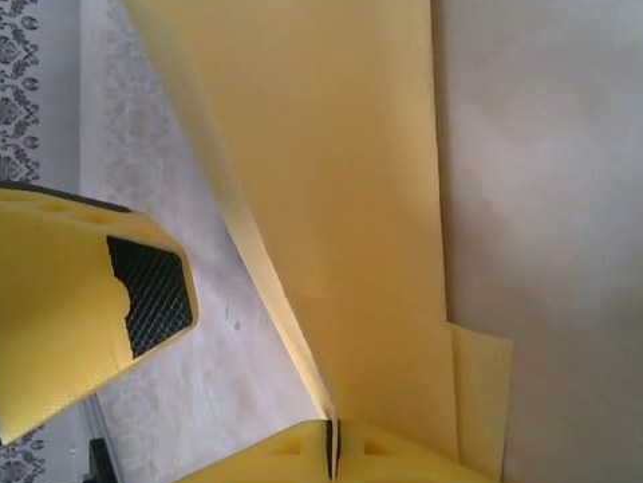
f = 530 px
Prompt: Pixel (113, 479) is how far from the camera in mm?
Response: roughly 386mm

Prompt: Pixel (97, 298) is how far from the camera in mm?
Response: roughly 100mm

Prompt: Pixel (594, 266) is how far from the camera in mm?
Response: roughly 62mm

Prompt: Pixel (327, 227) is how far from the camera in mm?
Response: roughly 106mm

